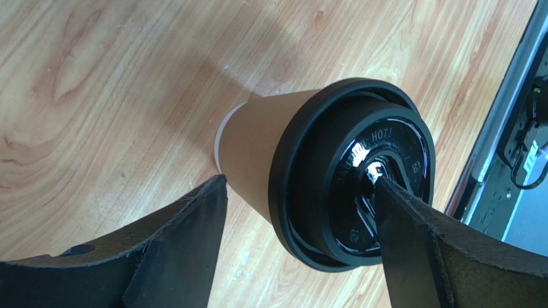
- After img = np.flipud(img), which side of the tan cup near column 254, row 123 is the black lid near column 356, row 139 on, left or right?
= right
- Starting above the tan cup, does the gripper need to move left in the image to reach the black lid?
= no
